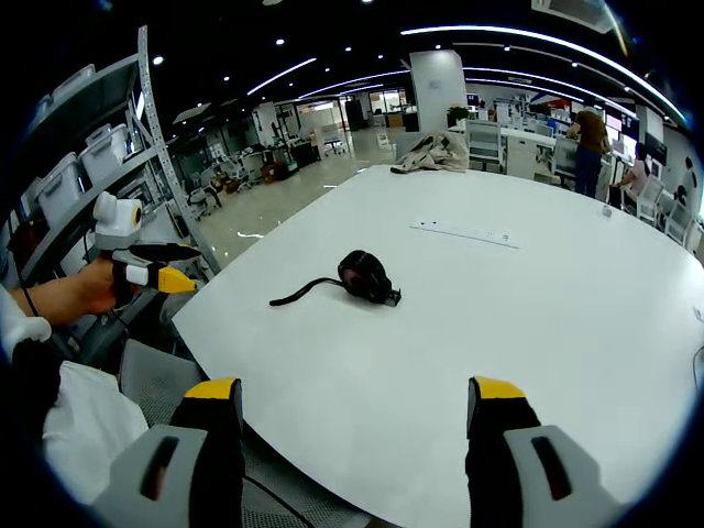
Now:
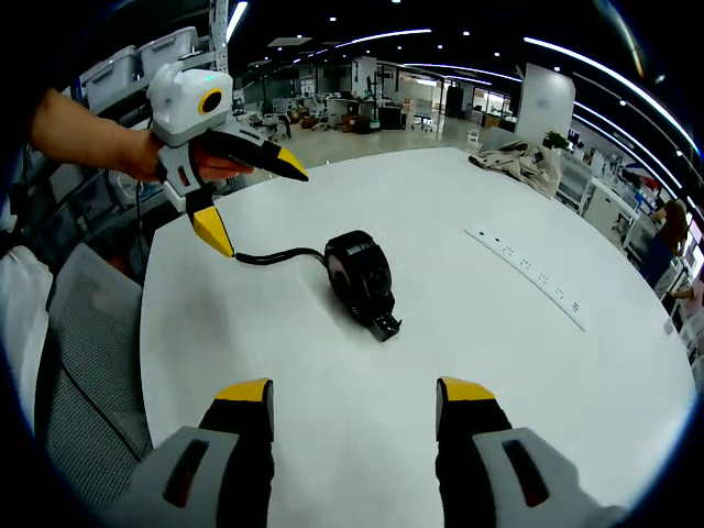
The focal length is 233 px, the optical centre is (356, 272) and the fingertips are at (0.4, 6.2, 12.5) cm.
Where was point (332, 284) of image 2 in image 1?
[348, 290]
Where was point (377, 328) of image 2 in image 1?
[389, 299]
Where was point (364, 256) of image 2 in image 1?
[366, 262]
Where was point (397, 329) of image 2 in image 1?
[400, 295]
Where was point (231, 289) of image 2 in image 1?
[282, 325]
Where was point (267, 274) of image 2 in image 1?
[302, 305]
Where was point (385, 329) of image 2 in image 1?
[394, 297]
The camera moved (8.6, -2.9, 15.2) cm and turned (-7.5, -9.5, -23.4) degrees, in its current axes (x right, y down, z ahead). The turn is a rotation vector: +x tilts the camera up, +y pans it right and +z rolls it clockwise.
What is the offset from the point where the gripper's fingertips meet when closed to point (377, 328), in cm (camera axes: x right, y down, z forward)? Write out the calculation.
In image 1: (389, 299)
Lens distortion: small
With the camera's turn undone = (389, 299) rotated by (7.5, 9.5, 23.4) degrees = (420, 289)
Parallax in x = 420 - 377 = 43 px
Pixels from centre = 420 - 356 = 64 px
Depth = (focal length · move right - pixels from centre · move ahead) / parallax = (233 · 8.6 - 64 · 15.2) / 43 = (2003.8 - 972.8) / 43 = 1031 / 43 = 24.0 cm
Right of the camera ≈ 2.3 cm
Down from the camera ≈ 5.9 cm
From the fingertips = (right, down, depth) - fingertips = (2.3, 5.9, 24.0) - (0.4, 6.2, 12.5) = (1.9, -0.3, 11.5) cm
Between the fingers? no
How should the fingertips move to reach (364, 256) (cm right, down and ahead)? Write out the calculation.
In image 1: (366, 262)
Lens distortion: small
With the camera's turn undone = (366, 262) rotated by (7.5, 9.5, 23.4) degrees = (414, 244)
Parallax in x = 414 - 364 = 50 px
Pixels from centre = 414 - 356 = 58 px
Depth = (focal length · move right - pixels from centre · move ahead) / parallax = (233 · 8.6 - 58 · 15.2) / 50 = (2003.8 - 881.6) / 50 = 1122.2 / 50 = 22.4 cm
Right of the camera = (x - centre x) · depth / focal length = (364 - 356) · 22.4 / 233 = 0.8 cm
Down from the camera = (y - centre y) · depth / focal length = (256 - 272) · 22.4 / 233 = -1.5 cm
From the fingertips = (right, down, depth) - fingertips = (0.8, -1.5, 22.4) - (0.4, 6.2, 12.5) = (0.4, -7.7, 9.9) cm
Between the fingers? no
